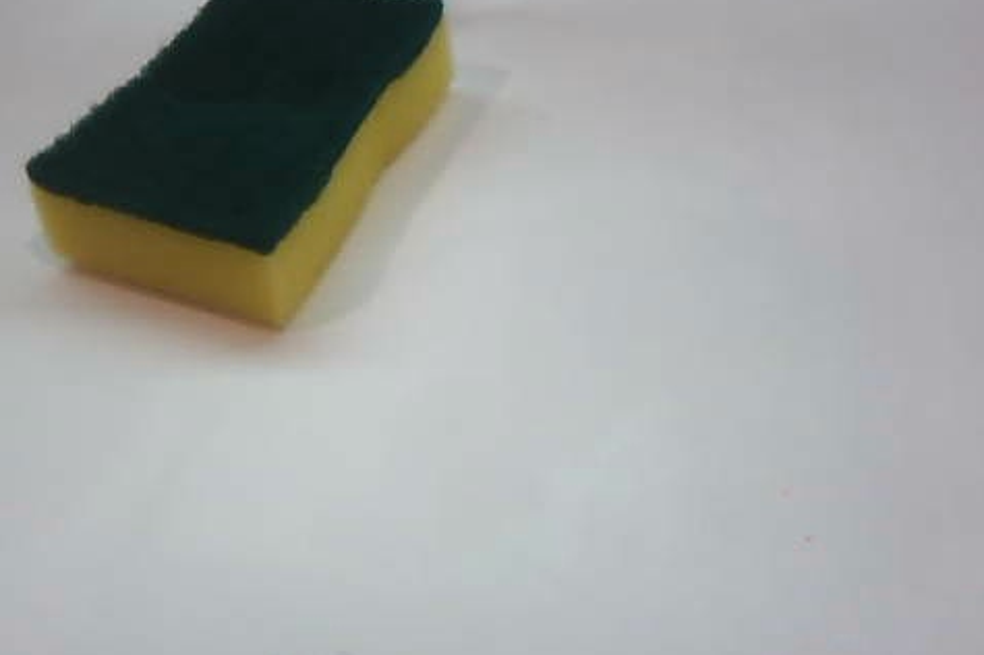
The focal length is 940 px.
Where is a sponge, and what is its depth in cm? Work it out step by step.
Location: (247, 133)
Endpoints: (150, 62), (365, 207)
Size in pixels = sqrt((365 - 150)^2 + (207 - 62)^2) = 259 px
True size: about 7.1 cm
Distance from the camera = focal length * true size / size in pixels = 940 * 7.1 / 259 = 25.8 cm
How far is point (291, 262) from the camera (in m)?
0.22
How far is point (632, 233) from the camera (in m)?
0.24
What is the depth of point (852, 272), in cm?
22.2
